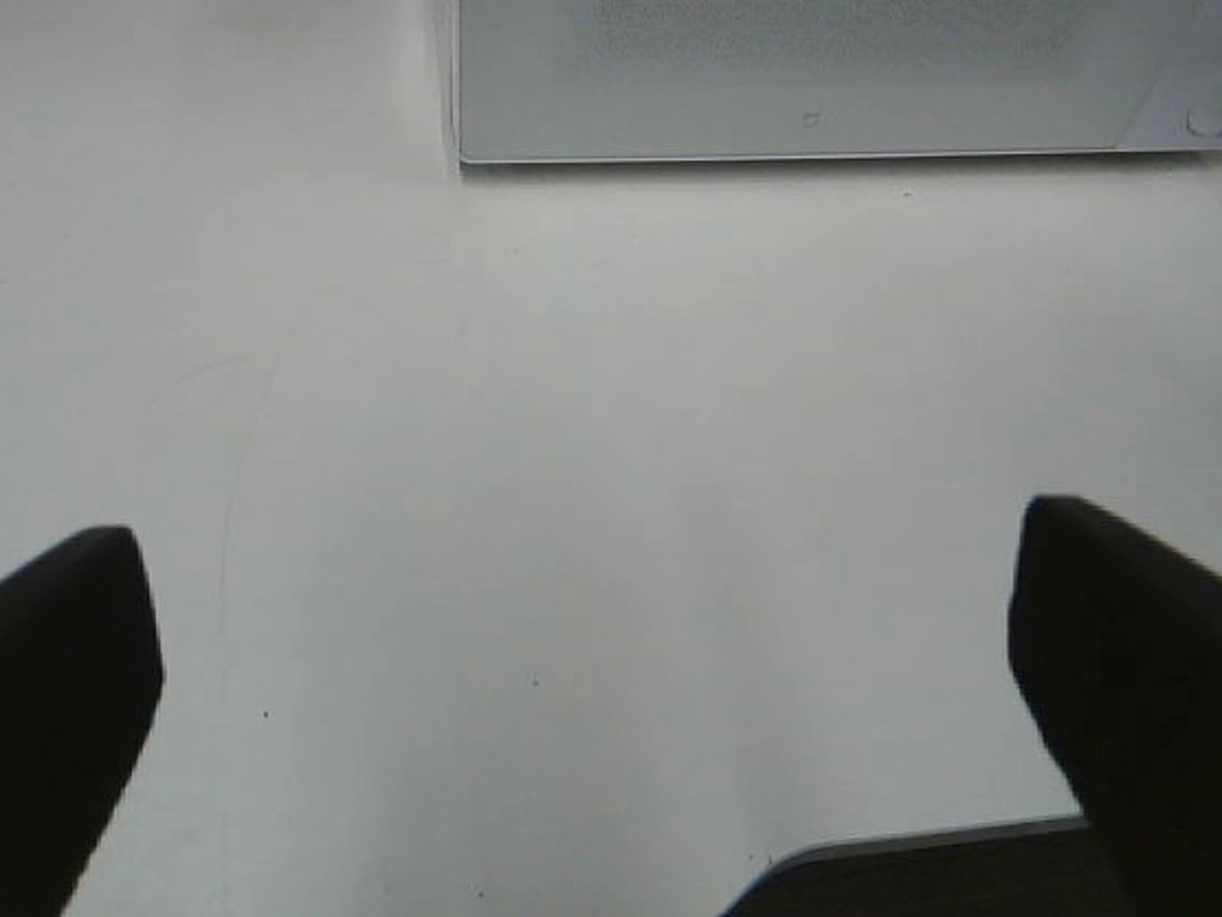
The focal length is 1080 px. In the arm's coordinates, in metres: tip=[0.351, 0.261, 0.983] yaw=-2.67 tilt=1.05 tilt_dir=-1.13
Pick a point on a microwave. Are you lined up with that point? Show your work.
Microwave: pixel (647, 9)
Where the gripper would land if it went straight down: below the image
Gap right in the image ~ 0.041 m
Gap up in the image ~ 0.360 m
Image right, in the arm's axes = (cos(yaw), sin(yaw)) = (cos(-2.67), sin(-2.67)) = (-0.891, -0.454)
Image up, in the arm's axes = (-sin(yaw), cos(yaw)) = (0.454, -0.891)
Move = gap right * image right + gap up * image up = 0.041 * (-0.891, -0.454) + 0.360 * (0.454, -0.891) = (0.127, -0.339) m
New position = tip + move = (0.351, 0.261) + (0.127, -0.339) = (0.478, -0.078) m
Length of the move = sqrt(0.127**2 + (-0.339)**2) = 0.362 m
Lined up (within 0.02 m)? 0.362 >= 0.02, so no
